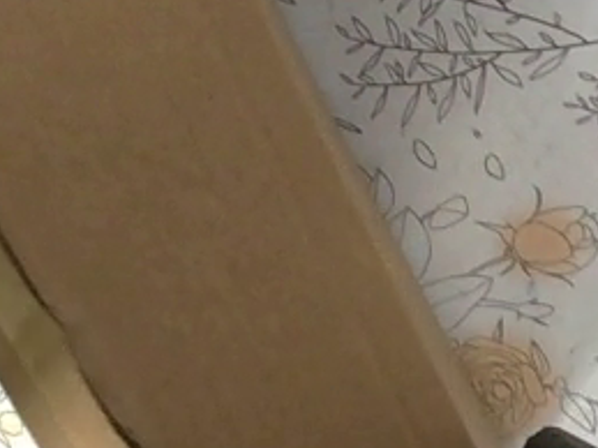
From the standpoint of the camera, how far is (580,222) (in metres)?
0.23

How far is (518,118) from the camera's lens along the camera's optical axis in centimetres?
22.3

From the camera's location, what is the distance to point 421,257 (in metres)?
0.23

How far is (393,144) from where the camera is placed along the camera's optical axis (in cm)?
22.8

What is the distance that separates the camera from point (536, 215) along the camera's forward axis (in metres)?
0.23

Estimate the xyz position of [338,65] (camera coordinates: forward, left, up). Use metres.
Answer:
(0.225, -0.008, 0.034)

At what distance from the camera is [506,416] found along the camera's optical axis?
0.795 ft

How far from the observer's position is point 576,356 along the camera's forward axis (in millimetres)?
236

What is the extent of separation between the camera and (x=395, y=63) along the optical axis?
223 millimetres

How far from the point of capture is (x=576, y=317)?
9.20 inches
